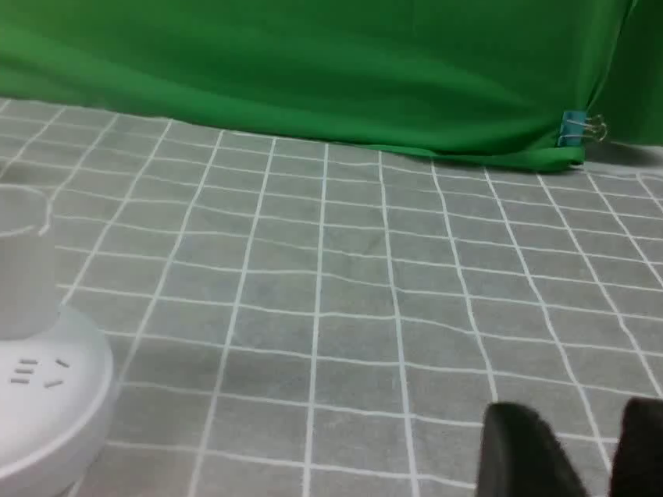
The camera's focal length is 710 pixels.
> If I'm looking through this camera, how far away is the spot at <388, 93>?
632 millimetres
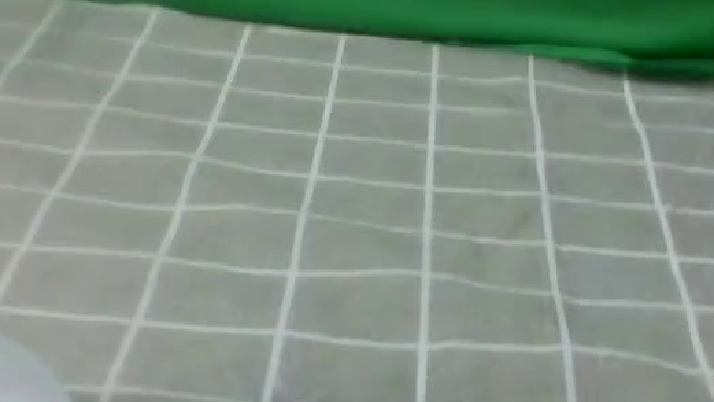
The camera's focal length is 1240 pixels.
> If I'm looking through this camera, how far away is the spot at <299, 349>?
399 millimetres
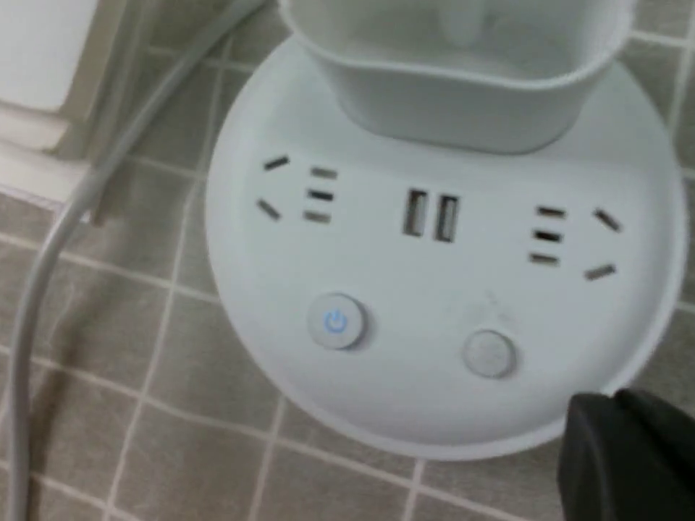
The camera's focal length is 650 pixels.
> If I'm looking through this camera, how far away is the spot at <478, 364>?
186 millimetres
